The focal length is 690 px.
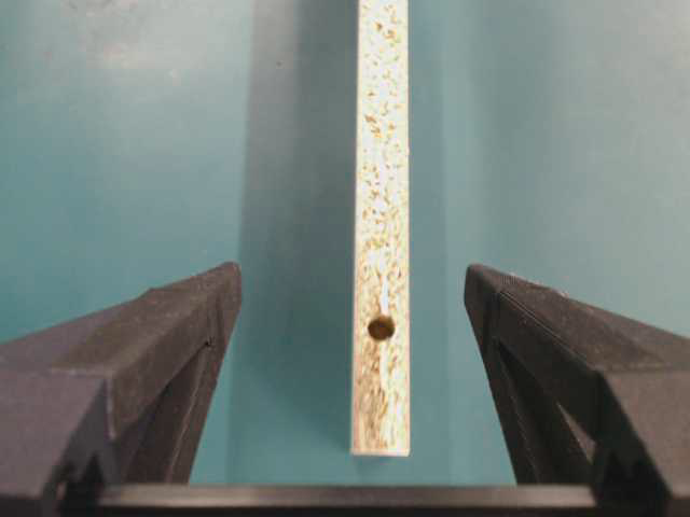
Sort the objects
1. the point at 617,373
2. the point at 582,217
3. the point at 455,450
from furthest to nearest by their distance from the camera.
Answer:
the point at 582,217 → the point at 455,450 → the point at 617,373

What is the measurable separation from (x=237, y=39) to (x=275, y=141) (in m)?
0.046

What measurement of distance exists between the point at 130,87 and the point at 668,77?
0.682 feet

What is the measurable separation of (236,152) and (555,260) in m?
0.123

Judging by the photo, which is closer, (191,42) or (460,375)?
(460,375)

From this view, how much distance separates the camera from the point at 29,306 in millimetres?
240

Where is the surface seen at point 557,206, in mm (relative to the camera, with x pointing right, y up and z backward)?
(82, 17, -250)

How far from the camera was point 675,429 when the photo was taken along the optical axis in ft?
0.235

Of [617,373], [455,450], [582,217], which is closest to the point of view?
[617,373]

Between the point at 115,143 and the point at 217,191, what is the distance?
4.3 centimetres

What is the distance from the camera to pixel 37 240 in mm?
246

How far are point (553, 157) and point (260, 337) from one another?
12.6 centimetres

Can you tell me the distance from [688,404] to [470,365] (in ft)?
0.531

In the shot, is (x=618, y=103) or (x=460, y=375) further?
(x=618, y=103)

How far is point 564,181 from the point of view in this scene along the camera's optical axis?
252 mm

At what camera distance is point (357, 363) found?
19.2cm

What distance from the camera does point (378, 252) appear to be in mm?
200

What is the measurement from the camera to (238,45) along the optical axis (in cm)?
26.7

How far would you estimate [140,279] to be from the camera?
243mm

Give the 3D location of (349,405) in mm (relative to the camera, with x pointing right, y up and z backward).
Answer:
(6, -51, -232)

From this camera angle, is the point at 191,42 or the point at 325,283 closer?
the point at 325,283

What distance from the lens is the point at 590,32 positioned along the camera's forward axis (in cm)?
27.0

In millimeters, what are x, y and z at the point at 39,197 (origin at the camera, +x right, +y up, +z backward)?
(-108, 21, -251)
